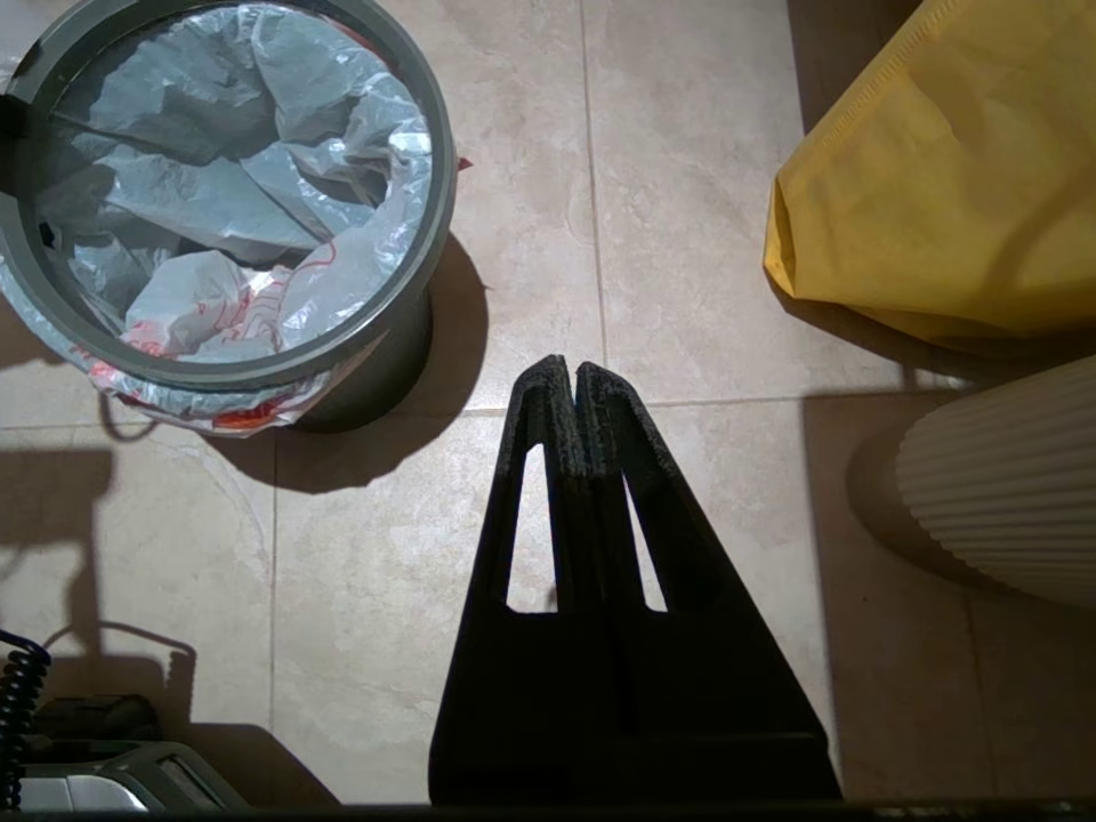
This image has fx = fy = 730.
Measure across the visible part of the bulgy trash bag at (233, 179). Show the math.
True size ≈ 23.1 cm
Edges: (84, 298), (382, 61)
Size in pixels = √((382 − 84)² + (298 − 61)²) = 381 px
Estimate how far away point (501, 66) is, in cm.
73.2
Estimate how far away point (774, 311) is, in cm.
68.7
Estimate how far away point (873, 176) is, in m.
0.542
